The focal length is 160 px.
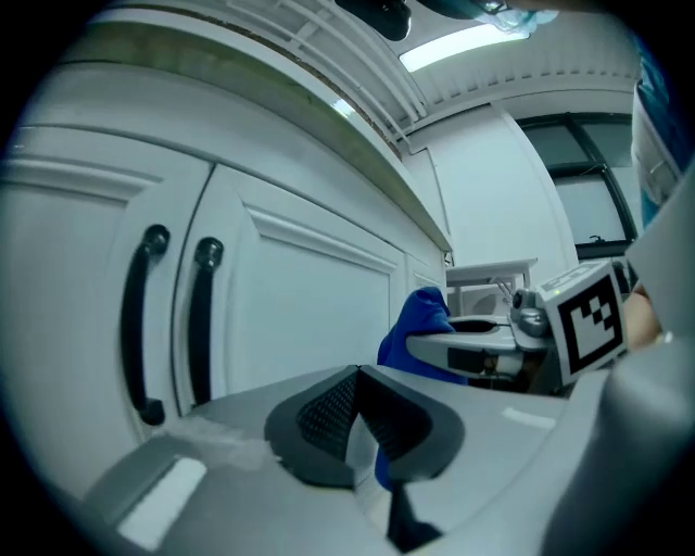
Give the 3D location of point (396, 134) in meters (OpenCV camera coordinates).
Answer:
(0.549, -1.903, 1.626)

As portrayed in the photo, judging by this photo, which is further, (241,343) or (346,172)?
(346,172)

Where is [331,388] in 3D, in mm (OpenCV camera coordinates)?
(-12, 55, 77)

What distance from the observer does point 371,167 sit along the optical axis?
0.211 meters

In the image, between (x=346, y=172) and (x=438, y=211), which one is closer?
(x=346, y=172)

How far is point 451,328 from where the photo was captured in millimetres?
138

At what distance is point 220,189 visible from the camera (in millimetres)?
91

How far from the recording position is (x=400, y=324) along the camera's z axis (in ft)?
0.520

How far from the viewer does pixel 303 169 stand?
0.146m

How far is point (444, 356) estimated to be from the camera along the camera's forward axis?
121mm

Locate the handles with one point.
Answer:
(201, 323)

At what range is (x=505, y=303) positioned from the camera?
2.104 ft

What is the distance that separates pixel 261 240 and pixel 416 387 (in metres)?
0.143

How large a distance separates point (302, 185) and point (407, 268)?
22.0 centimetres

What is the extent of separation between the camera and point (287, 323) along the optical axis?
127 millimetres

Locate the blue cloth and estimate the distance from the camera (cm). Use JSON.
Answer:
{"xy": [419, 325], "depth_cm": 14.8}

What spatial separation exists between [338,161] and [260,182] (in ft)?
0.393

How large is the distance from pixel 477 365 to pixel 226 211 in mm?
220

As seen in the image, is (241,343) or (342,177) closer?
(241,343)
